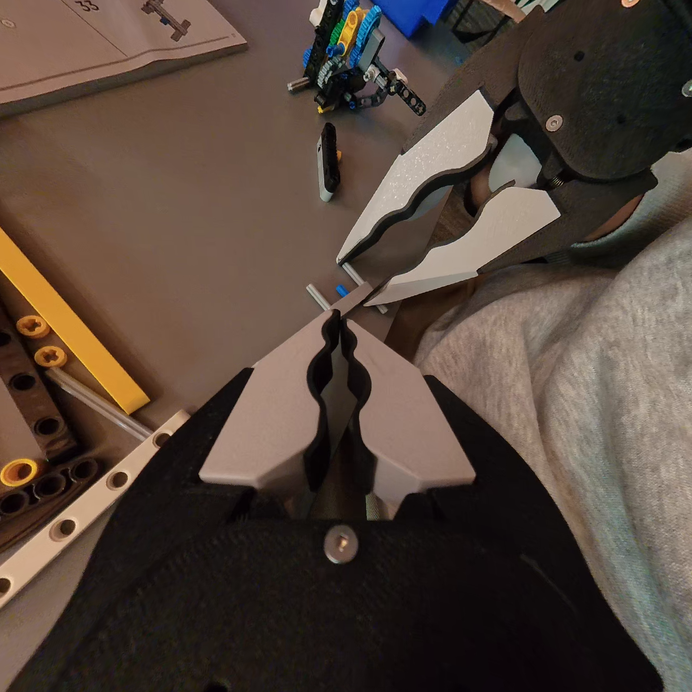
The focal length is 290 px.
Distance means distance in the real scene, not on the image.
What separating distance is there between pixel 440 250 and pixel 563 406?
0.094m

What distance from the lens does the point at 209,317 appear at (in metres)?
0.133

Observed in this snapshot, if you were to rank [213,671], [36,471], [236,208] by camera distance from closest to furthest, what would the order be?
1. [213,671]
2. [36,471]
3. [236,208]

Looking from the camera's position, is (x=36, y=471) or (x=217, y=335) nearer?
(x=36, y=471)

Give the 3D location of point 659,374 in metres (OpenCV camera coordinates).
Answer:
(0.124, 0.011, 0.115)

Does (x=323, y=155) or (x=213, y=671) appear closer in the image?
(x=213, y=671)

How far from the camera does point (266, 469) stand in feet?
0.216

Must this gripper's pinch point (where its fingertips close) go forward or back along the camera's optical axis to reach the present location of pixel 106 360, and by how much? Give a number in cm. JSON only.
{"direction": "back", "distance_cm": 4.9}

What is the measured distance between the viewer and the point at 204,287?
13.7cm

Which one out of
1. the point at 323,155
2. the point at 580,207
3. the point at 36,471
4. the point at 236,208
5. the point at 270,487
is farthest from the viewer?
the point at 323,155

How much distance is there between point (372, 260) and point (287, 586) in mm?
182

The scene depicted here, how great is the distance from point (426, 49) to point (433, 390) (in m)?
0.502

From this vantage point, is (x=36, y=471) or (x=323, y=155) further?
(x=323, y=155)

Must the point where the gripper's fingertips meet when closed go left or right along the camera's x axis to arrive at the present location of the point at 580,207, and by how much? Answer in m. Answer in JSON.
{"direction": "right", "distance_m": 0.102}

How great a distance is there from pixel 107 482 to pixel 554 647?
11.7cm

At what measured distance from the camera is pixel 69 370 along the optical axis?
104mm

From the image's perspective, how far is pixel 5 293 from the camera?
102 mm

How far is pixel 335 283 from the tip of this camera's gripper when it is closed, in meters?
0.033

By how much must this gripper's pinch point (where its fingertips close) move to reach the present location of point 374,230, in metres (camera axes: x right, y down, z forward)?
(0.016, -0.049, 0.006)

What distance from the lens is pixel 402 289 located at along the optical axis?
0.161 m

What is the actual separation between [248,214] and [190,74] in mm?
101

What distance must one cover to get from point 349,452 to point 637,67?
0.195 metres

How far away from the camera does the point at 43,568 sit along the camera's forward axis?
81 millimetres

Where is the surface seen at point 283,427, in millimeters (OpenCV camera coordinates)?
(-16, 21, 76)

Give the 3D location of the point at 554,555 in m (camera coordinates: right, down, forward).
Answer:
(0.038, 0.038, 0.052)

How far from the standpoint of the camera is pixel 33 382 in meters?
0.095

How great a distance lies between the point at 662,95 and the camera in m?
0.109
